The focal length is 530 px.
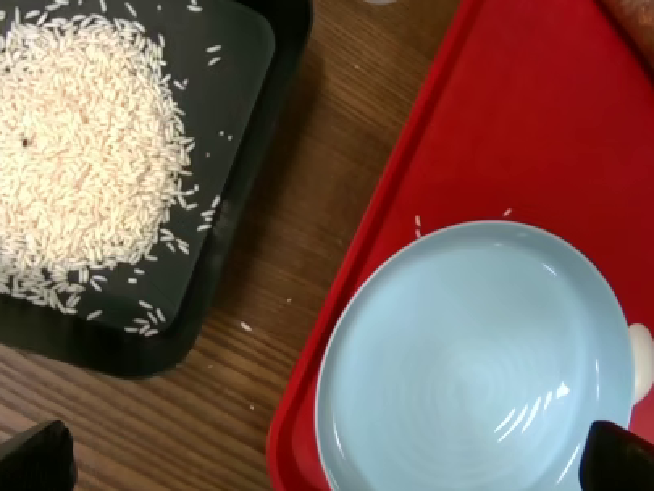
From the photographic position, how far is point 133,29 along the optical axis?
0.790 feet

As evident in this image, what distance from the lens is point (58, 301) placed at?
9.38 inches

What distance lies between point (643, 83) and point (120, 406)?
0.339 metres

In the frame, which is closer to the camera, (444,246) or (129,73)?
(129,73)

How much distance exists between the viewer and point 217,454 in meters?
0.262

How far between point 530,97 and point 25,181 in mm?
259

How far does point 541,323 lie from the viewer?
0.969ft

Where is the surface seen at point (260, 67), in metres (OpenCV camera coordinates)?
(-0.032, -0.085, 0.254)

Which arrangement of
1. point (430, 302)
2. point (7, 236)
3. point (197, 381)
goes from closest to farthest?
1. point (7, 236)
2. point (197, 381)
3. point (430, 302)

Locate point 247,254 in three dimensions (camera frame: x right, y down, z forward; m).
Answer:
(-0.039, 0.005, 0.261)

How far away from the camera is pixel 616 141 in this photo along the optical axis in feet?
0.999

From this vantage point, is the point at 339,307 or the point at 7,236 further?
the point at 339,307

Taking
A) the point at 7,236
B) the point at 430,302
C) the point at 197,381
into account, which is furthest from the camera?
the point at 430,302

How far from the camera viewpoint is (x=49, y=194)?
23.5 cm

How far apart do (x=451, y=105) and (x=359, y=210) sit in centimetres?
7.5

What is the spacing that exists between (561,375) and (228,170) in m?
0.219

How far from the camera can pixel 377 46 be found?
27.2cm

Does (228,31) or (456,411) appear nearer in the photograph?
(228,31)

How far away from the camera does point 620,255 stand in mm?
308

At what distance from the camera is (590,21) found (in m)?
0.298

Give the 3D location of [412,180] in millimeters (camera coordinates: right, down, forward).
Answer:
(45, -34, 277)

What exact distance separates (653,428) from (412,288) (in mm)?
188

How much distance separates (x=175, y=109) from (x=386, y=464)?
8.31 inches
